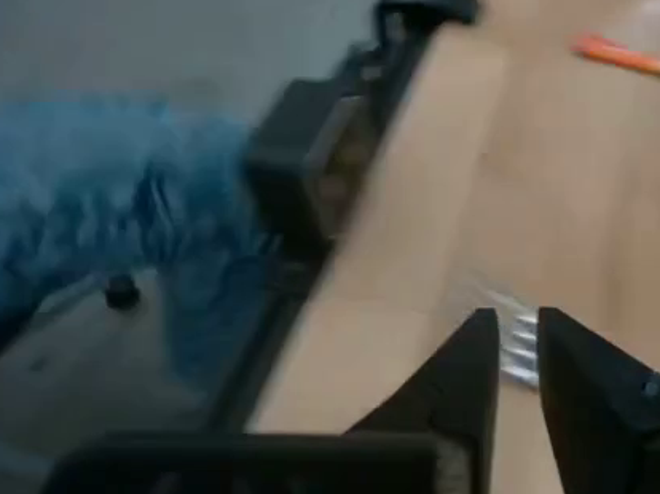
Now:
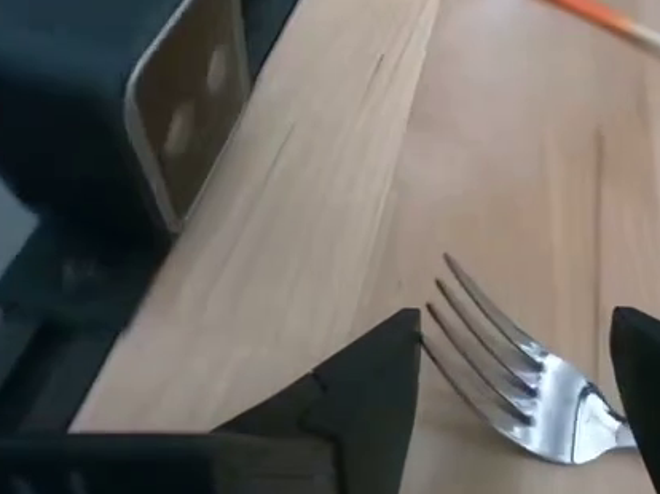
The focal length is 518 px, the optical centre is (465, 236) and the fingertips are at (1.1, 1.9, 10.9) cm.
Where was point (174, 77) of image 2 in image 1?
[328, 160]
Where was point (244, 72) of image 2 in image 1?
[364, 150]
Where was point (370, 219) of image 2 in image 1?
[450, 229]
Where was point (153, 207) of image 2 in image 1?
[321, 227]
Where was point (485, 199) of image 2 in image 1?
[531, 214]
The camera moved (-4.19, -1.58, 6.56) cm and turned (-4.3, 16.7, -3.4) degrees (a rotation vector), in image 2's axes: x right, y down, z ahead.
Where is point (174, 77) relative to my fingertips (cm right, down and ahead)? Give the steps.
Same point in image 1: (328, 160)
Lens distortion: small, but the point shifts too little to triangulate reliably
Estimated depth ≈ 9.0 cm
Right of the camera = (x − centre x) × depth / focal length = (174 − 465) × 9.0 / 518 = -5.1 cm
Down from the camera = (y − centre y) × depth / focal length = (77 − 236) × 9.0 / 518 = -2.8 cm
Offset = (right, down, depth) − fingertips = (-5.1, -2.8, 9.0) − (1.1, 1.9, 10.9) = (-6.2, -4.7, -1.9) cm
If I closed now, would that point be between the fingertips? no
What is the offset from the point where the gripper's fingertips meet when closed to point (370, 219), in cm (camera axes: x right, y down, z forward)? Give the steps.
Same point in image 1: (450, 229)
Lens distortion: small
Without the rotation = (450, 229) rotated by (4.3, -16.7, 3.4) degrees = (294, 183)
Shift in x = 294 − 370 = -76 px
Pixels from centre = 294 − 465 = -171 px
Depth = (focal length × move right − pixels from centre × move ahead) / shift = (518 × (-4.19) − (-171) × 6.56) / (-76) = (-2170.42 − (-1121.76)) / (-76) = -1048.66 / (-76) = 13.8 cm
Right of the camera = (x − centre x) × depth / focal length = (370 − 465) × 13.8 / 518 = -2.5 cm
Down from the camera = (y − centre y) × depth / focal length = (219 − 236) × 13.8 / 518 = -0.5 cm
Offset = (right, down, depth) − fingertips = (-2.5, -0.5, 13.8) − (1.1, 1.9, 10.9) = (-3.6, -2.4, 2.9) cm
If I closed now, would that point be between the fingertips? no
